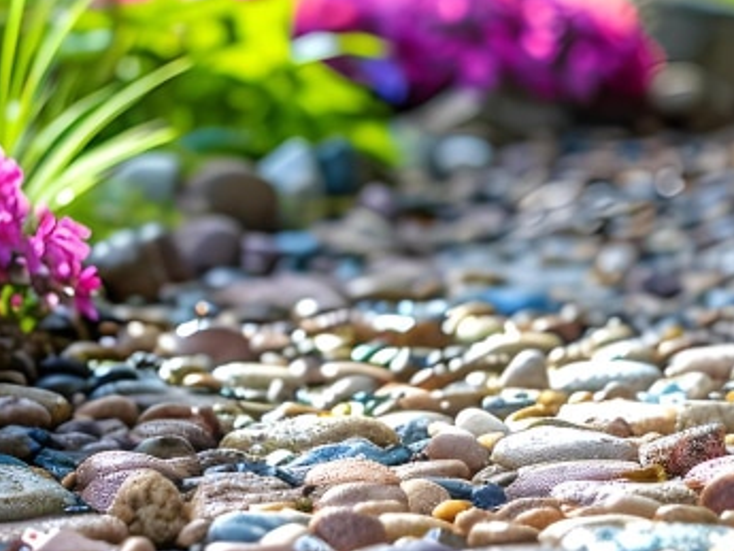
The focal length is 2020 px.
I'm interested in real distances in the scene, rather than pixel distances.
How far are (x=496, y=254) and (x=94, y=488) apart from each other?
2.50 metres

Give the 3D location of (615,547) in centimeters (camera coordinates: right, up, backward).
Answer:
(31, -34, -258)

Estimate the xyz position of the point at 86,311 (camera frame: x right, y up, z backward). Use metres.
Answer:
(-0.54, -0.07, -3.87)

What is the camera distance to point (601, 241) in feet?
18.0

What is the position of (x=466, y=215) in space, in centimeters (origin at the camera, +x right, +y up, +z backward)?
(29, 18, -592)

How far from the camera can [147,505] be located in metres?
2.76

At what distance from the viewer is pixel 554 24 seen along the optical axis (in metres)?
7.29

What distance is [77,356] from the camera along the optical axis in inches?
157

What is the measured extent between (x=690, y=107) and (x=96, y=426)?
14.2ft

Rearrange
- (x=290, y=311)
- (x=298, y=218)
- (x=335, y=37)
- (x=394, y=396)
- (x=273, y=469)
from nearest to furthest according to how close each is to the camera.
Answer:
(x=273, y=469) → (x=394, y=396) → (x=290, y=311) → (x=298, y=218) → (x=335, y=37)

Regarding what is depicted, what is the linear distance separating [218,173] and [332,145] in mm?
691

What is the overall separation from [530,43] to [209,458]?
4218 millimetres

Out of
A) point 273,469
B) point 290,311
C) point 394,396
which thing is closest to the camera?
point 273,469

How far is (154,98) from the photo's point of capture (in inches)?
233

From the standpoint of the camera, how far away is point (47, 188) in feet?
13.8

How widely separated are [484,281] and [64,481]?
2.00 meters

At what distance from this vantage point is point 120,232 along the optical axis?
490 centimetres

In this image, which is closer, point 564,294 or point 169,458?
point 169,458

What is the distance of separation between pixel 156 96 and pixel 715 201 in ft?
5.46

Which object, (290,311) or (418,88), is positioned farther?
(418,88)

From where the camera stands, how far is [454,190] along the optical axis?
626 cm

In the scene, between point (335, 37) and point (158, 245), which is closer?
point (158, 245)

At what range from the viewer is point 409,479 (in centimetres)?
297
